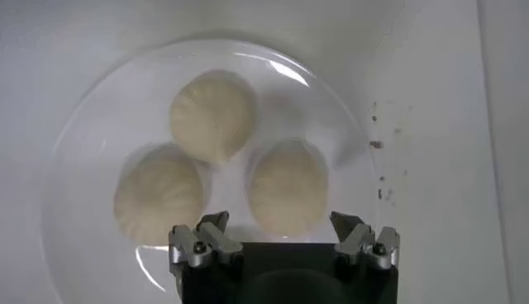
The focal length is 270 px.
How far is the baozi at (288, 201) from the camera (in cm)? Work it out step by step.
True size ≈ 8.7 cm
Edges: (288, 148), (288, 235)
Apparent size = 235 - 148 = 87 px
Distance from the camera = focal length · true size / apparent size = 270 · 8.7 / 87 = 27.0 cm
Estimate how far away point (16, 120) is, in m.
0.26
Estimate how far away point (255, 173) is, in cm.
26.9
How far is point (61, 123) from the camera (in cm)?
26.5
